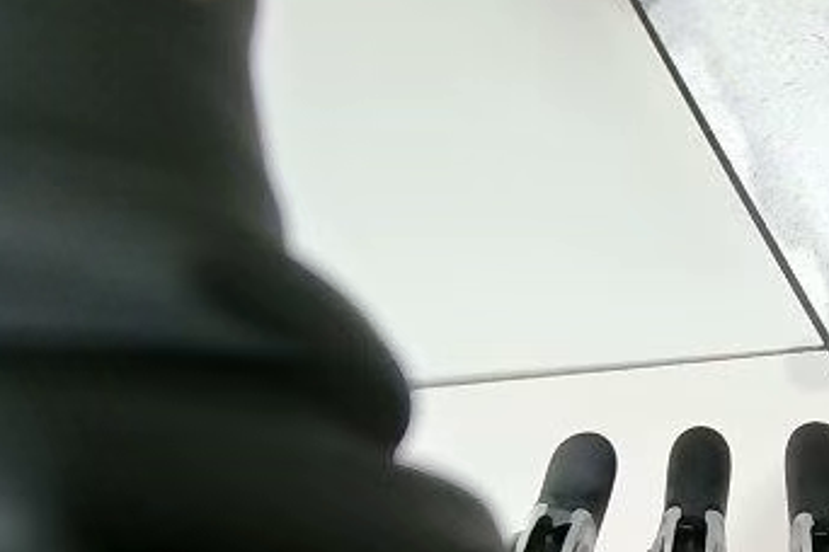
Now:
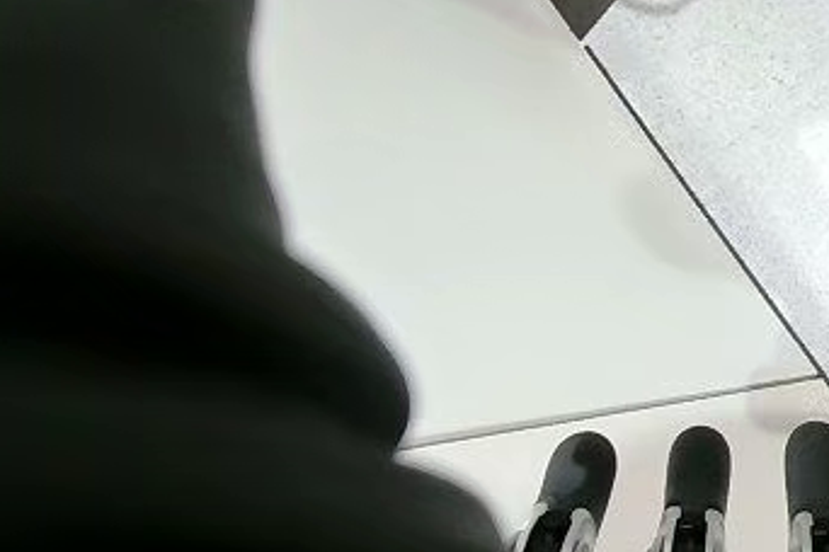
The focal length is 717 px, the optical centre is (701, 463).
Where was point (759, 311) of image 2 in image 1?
[772, 277]
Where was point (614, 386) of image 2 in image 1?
[605, 345]
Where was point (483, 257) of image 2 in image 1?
[485, 206]
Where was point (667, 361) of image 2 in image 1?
[665, 324]
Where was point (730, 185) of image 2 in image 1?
[760, 143]
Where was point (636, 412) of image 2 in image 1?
[625, 373]
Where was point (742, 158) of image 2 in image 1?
[774, 116]
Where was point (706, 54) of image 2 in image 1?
[747, 3]
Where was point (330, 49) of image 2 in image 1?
out of view
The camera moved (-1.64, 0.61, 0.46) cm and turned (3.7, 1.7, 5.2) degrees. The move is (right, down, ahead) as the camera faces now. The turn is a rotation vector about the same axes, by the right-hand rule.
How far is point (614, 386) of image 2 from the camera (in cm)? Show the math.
Match in image 1: (605, 345)
Lens distortion: small
Without the rotation = (605, 345) rotated by (-3.7, -1.7, -5.2) degrees = (576, 402)
Disparity in x = 576 - 614 = -38 px
Pixels from centre = 576 - 701 = -125 px
Depth = (focal length * move right - pixels from centre * move ahead) / disparity = (717 * (-1.64) - (-125) * 0.46) / (-38) = (-1175.88 - (-57.5)) / (-38) = -1118.38 / (-38) = 29.4 cm
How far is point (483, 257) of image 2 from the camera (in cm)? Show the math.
Match in image 1: (485, 206)
Lens distortion: small
Without the rotation = (485, 206) rotated by (-3.7, -1.7, -5.2) degrees = (446, 276)
Disparity in x = 446 - 483 = -37 px
Pixels from centre = 446 - 701 = -255 px
Depth = (focal length * move right - pixels from centre * move ahead) / disparity = (717 * (-1.64) - (-255) * 0.46) / (-37) = (-1175.88 - (-117.3)) / (-37) = -1058.58 / (-37) = 28.6 cm
